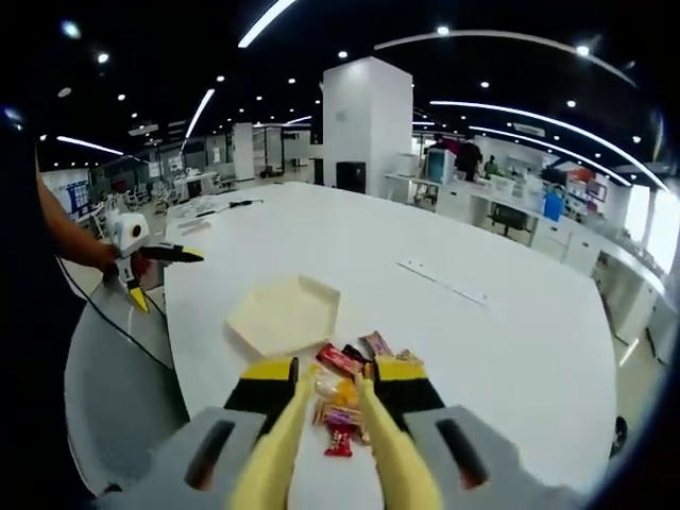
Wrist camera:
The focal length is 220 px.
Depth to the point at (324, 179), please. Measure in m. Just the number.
3.55
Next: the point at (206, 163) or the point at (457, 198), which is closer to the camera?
point at (457, 198)
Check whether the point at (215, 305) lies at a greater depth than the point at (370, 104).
no
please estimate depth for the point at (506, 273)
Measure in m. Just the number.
0.54
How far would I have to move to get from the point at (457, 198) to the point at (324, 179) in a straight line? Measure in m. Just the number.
2.21
